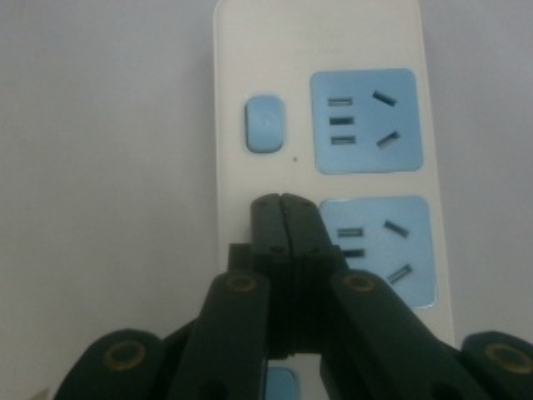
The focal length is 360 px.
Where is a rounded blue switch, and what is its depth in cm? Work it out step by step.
Location: (267, 125)
Edges: (264, 95), (264, 152)
Size in pixels = 152 - 95 = 57 px
Physical size ≈ 1.9 cm
Depth = focal length * physical size / size in pixels = 360 * 1.9 / 57 = 12.0 cm
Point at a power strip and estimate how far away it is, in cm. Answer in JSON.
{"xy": [320, 159], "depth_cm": 11.5}
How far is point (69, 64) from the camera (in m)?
0.152
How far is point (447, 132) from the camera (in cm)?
14.7
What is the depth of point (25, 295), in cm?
14.1
